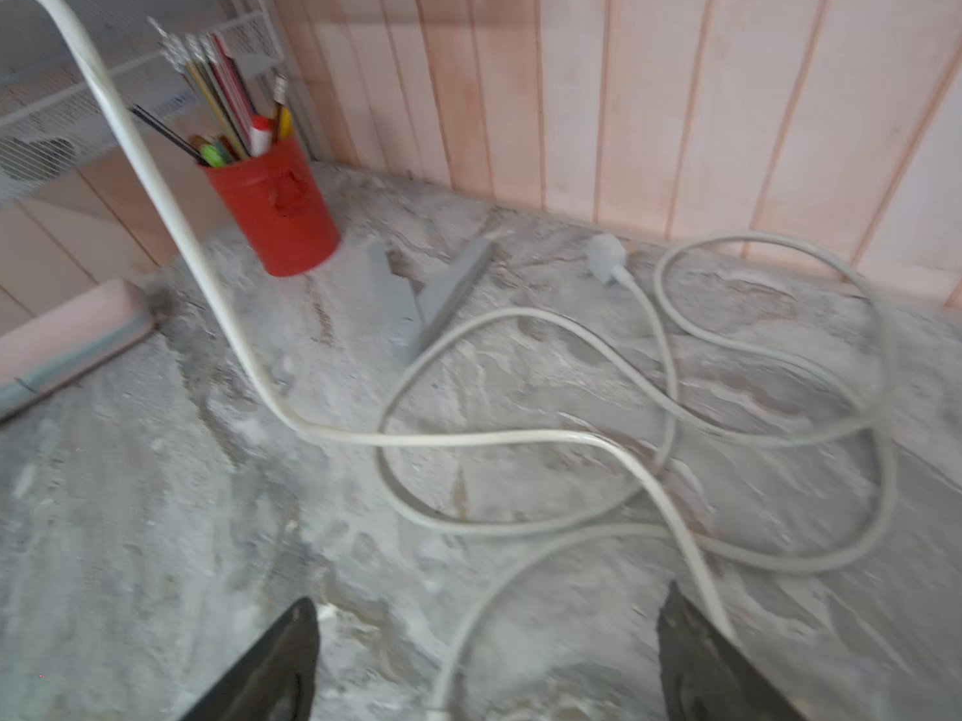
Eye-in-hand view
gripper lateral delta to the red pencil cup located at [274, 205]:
left by 21 cm
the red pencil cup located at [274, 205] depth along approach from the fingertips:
38 cm
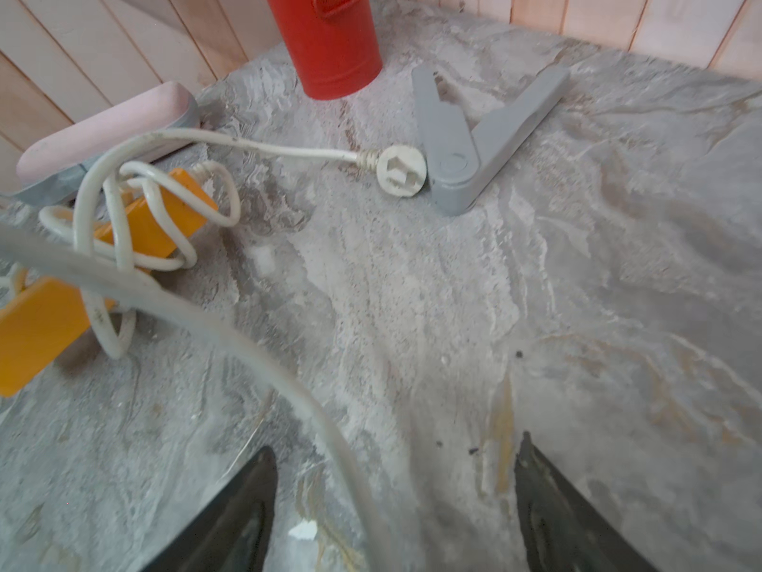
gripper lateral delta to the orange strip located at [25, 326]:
left by 21 cm
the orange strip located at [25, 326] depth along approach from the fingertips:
9 cm
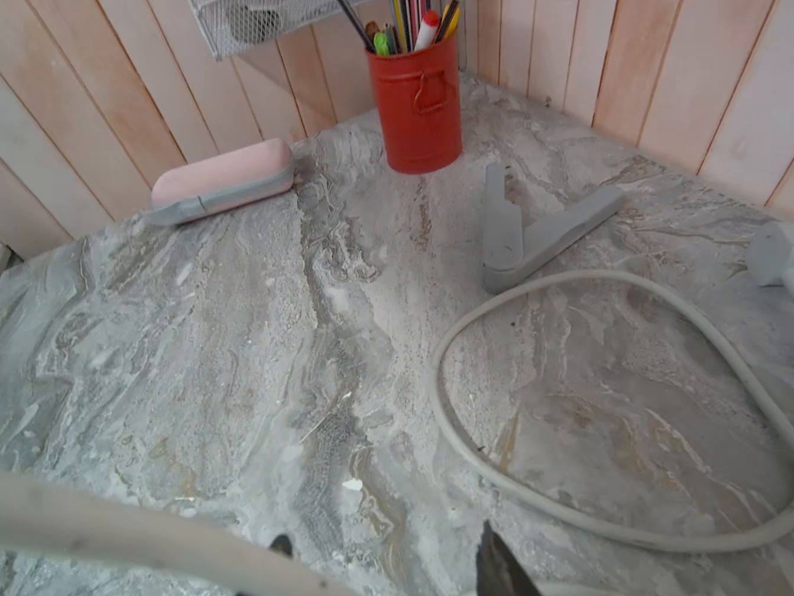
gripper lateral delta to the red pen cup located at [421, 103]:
right by 3 cm
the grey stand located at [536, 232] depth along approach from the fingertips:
26 cm
